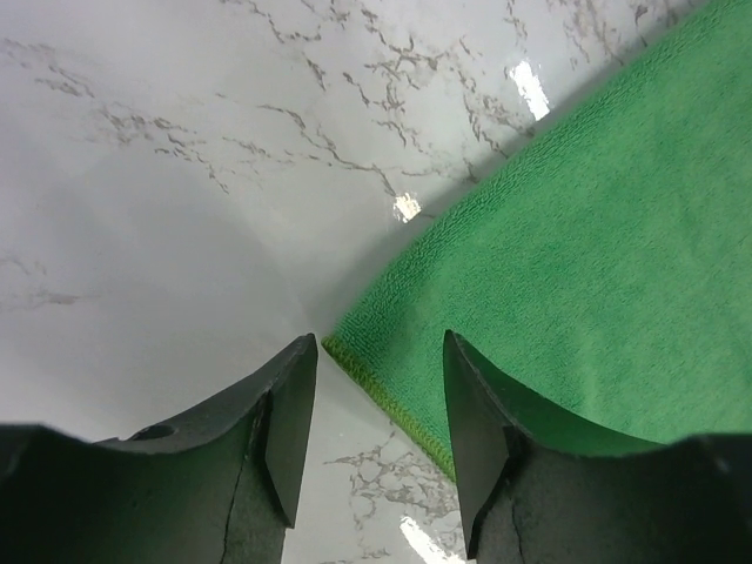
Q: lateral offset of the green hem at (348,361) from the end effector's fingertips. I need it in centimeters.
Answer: That's 1.0 cm left.
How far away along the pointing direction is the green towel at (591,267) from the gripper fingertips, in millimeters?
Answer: 42 mm from the fingertips.
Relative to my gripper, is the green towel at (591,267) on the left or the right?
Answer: It's right for the green towel at (591,267).
